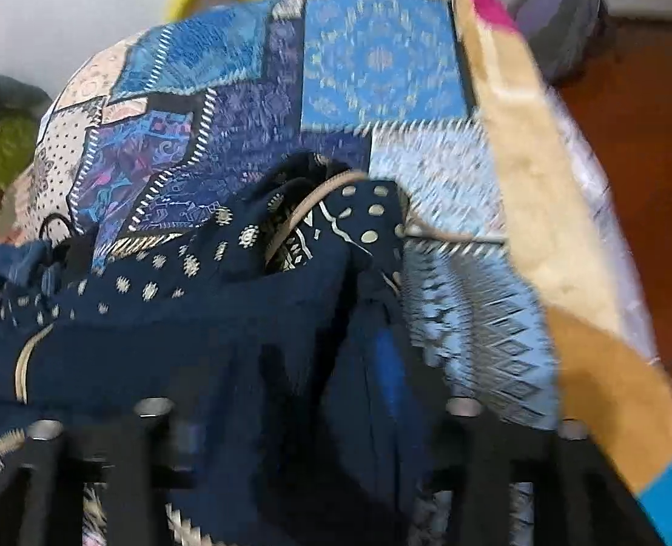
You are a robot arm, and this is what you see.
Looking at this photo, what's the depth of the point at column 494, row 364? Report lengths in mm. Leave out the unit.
183
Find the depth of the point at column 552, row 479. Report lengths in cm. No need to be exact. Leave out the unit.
6
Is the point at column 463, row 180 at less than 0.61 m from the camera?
yep
